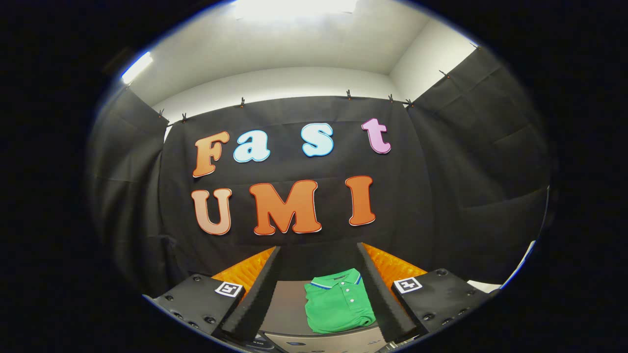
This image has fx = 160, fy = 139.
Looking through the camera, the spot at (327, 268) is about 0.818 metres away.
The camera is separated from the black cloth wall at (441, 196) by 0.895 metres.
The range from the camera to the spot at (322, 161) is 0.967 metres.
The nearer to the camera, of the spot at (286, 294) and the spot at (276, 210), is the spot at (286, 294).
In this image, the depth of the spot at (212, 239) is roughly 0.782 metres.
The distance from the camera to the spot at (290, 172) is 0.930 metres.
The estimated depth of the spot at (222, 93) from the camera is 1.261 metres.
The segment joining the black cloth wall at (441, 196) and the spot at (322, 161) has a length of 0.929 metres.
